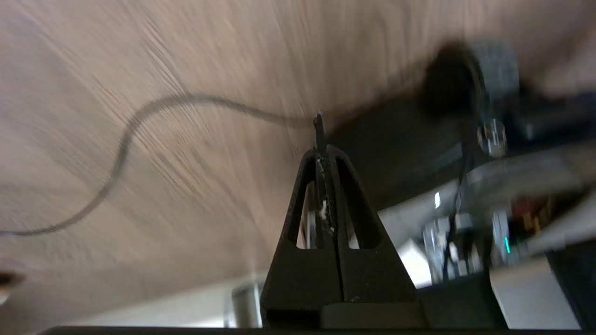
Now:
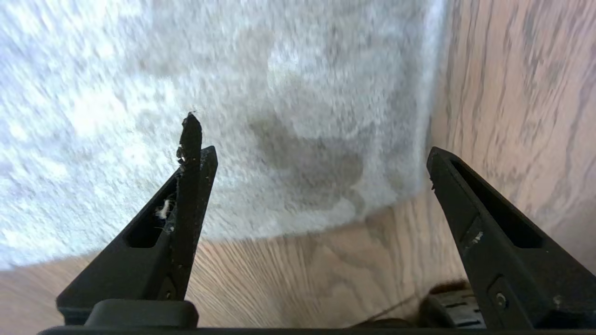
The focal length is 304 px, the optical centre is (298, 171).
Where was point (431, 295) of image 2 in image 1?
[439, 50]
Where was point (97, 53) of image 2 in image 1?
out of view
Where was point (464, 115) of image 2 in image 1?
out of view
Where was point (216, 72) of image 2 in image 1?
out of view
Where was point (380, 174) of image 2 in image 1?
out of view
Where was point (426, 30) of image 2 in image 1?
out of view
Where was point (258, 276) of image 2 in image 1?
[322, 0]
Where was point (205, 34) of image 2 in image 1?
out of view
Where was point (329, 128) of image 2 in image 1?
out of view
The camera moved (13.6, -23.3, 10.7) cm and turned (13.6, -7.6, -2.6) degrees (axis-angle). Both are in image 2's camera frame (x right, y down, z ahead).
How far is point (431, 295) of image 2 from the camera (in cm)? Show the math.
Match in image 1: (439, 50)
Lens distortion: small
Without the rotation = (439, 50) rotated by (-13.6, 7.6, 2.6) degrees = (485, 129)
Shift in y = 129 - 295 = -166 px
Pixels from centre = 129 - 171 = -42 px
Depth = (focal length * move down - pixels from centre * move ahead) / shift = (304 * (-23.3) - (-42) * 10.7) / (-166) = (-7083.2 - (-449.4)) / (-166) = -6633.8 / (-166) = 40.0 cm
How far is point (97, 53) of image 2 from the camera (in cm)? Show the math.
Match in image 1: out of view, so can't triangulate
Depth by eye: about 14.6 cm
